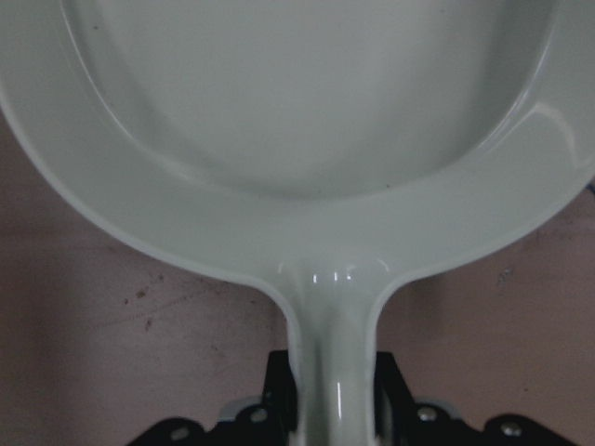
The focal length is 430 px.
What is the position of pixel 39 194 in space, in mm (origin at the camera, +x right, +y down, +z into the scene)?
(-140, -15, 233)

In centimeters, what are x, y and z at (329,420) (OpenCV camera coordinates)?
(0.9, 6.2, 13.6)

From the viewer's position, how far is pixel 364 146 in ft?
0.616

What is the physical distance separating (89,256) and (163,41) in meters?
0.132

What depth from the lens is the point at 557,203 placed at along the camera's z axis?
5.36 inches

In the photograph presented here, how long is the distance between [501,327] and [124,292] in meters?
0.225

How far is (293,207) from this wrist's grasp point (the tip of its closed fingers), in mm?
70

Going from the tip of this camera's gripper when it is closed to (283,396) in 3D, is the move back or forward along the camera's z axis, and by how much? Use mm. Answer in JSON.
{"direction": "back", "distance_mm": 34}

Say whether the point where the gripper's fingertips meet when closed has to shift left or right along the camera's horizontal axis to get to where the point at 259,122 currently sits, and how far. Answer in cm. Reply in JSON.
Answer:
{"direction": "left", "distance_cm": 2.9}

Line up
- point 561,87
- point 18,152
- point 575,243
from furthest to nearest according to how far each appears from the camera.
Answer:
point 575,243
point 18,152
point 561,87

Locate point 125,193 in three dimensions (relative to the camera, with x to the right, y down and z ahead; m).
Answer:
(-0.061, -0.010, 0.152)

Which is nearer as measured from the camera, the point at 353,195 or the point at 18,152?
the point at 353,195

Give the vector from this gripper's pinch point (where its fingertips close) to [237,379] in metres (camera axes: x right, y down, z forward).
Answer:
(-0.050, 0.040, 0.108)

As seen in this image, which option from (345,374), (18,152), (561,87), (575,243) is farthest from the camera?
(575,243)

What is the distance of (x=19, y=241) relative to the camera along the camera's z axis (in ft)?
0.787

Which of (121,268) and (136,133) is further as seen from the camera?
(121,268)

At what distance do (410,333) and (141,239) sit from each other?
18.1cm

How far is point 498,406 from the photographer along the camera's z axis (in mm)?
278

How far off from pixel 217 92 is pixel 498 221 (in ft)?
0.394

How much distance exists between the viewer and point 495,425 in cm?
10.6

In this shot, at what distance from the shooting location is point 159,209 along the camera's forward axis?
156 mm

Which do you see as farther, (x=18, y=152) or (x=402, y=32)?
(x=18, y=152)

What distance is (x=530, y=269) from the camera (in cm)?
25.1

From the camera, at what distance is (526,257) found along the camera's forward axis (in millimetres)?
248

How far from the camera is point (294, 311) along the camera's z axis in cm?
13.9

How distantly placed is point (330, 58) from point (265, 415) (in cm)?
13.8

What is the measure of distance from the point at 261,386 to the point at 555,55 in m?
0.232
